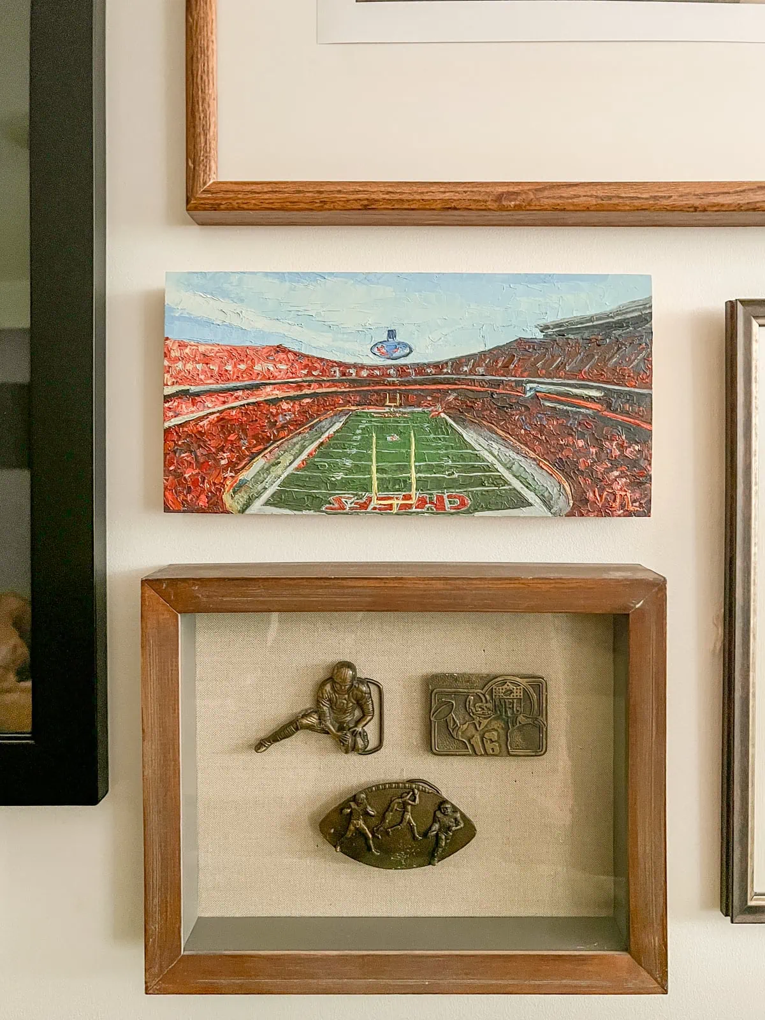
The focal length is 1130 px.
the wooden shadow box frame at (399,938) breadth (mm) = 309
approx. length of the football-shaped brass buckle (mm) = 95
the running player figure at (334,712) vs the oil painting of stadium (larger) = oil painting of stadium
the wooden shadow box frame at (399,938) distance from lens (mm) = 691
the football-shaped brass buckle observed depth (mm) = 698
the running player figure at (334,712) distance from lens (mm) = 698
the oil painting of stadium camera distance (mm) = 697
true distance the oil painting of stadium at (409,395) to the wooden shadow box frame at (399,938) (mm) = 332
